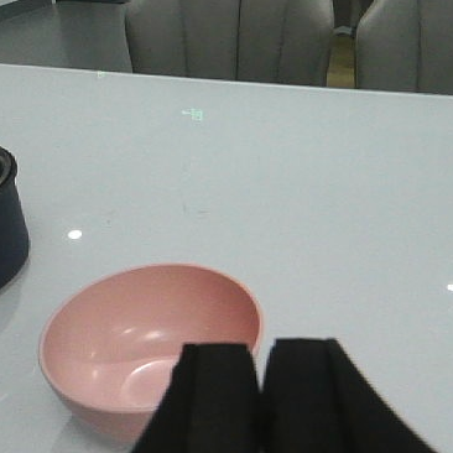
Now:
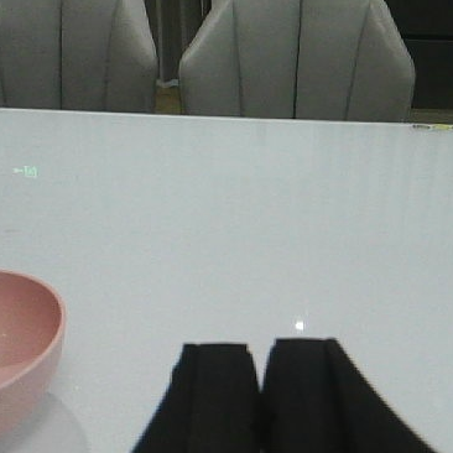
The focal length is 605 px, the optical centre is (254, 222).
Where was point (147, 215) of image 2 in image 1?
[327, 205]
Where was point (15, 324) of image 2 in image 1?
[214, 316]
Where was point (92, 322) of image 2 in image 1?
[278, 317]
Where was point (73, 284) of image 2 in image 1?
[260, 274]
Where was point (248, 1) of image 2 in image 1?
out of view
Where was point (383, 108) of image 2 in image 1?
out of view
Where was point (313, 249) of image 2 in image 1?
out of view
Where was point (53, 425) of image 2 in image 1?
hidden
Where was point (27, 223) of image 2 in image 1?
[216, 205]
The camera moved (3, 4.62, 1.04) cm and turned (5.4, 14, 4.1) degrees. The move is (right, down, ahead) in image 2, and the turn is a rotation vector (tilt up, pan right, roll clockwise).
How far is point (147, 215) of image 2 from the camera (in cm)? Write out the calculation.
In image 1: (327, 205)
Lens distortion: small
Without the rotation = (327, 205) rotated by (-5.4, -14, -4.1) degrees = (179, 262)
Parallax in y = 262 - 215 = 47 px
Pixels from centre = 262 - 222 = 40 px
Depth = (focal length * move down - pixels from centre * move ahead) / parallax = (605 * 4.62 - 40 * 1.04) / 47 = (2795.1 - 41.6) / 47 = 2753.5 / 47 = 58.6 cm
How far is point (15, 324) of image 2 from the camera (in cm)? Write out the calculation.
In image 1: (214, 316)
Lens distortion: small
Without the rotation = (214, 316) rotated by (-5.4, -14, -4.1) degrees = (67, 390)
Parallax in y = 390 - 324 = 66 px
Pixels from centre = 390 - 222 = 168 px
Depth = (focal length * move down - pixels from centre * move ahead) / parallax = (605 * 4.62 - 168 * 1.04) / 66 = (2795.1 - 174.72) / 66 = 2620.38 / 66 = 39.7 cm
